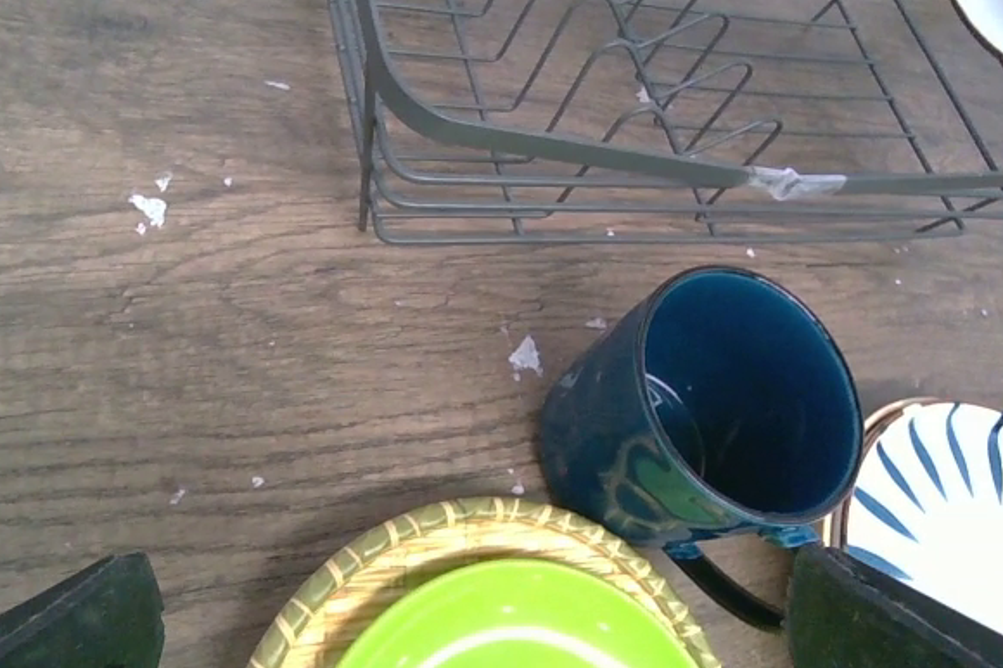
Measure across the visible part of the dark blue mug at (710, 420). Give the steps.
Physical size ≈ 9.4 cm
Opposite edges: (591, 346), (839, 501)
Apparent size = √((839 - 591)² + (501 - 346)²) = 292 px
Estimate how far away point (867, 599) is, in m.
0.075
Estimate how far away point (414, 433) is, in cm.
26.5
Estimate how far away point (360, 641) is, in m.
0.203
